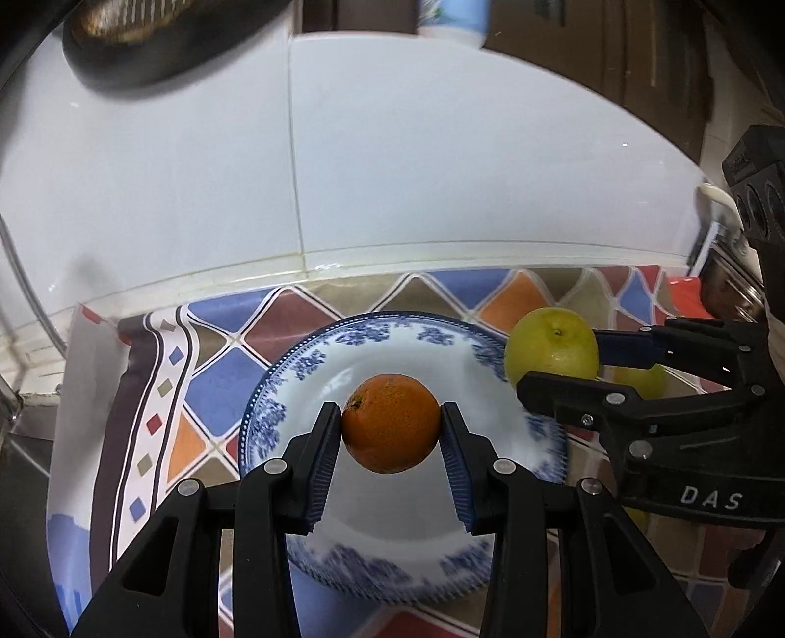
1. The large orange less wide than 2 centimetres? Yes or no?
no
